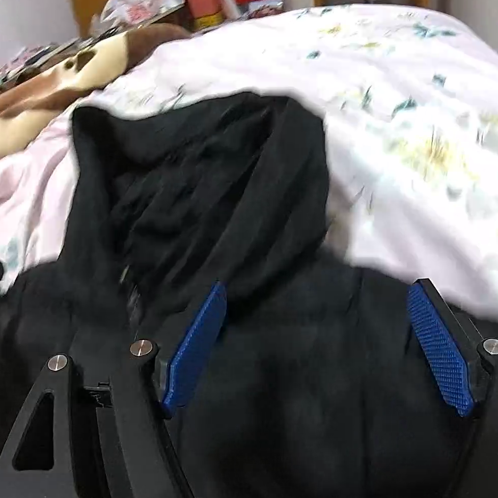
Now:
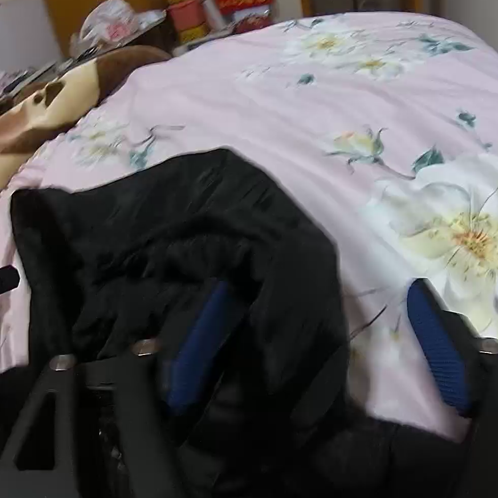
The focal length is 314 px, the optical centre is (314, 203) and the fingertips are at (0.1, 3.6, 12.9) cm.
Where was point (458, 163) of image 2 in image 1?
[427, 106]
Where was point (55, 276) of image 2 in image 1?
[103, 172]
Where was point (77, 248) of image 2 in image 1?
[127, 152]
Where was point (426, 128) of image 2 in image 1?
[407, 86]
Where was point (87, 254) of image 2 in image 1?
[135, 158]
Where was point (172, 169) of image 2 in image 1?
[204, 106]
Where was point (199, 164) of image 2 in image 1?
[226, 103]
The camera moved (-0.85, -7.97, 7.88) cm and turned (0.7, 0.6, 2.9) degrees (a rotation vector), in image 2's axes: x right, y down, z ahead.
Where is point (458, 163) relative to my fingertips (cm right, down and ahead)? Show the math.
Same point in image 1: (427, 106)
Lens distortion: too large to triangulate
Estimated depth ≈ 27.3 cm
Right of the camera ≈ 13.5 cm
Down from the camera ≈ -3.8 cm
From the fingertips = (right, down, depth) - fingertips = (13.5, -3.8, 27.3) - (0.1, 3.6, 12.9) = (13.4, -7.4, 14.4) cm
If I closed now, would that point be between the fingertips? no
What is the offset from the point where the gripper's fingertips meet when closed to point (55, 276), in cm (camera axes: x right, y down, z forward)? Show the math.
Same point in image 1: (103, 172)
Lens distortion: too large to triangulate
Estimated depth ≈ 18.2 cm
Right of the camera ≈ -20.8 cm
Down from the camera ≈ 5.9 cm
From the fingertips = (right, down, depth) - fingertips = (-20.8, 5.9, 18.2) - (0.1, 3.6, 12.9) = (-20.9, 2.3, 5.3) cm
If I closed now, would that point be between the fingertips? no
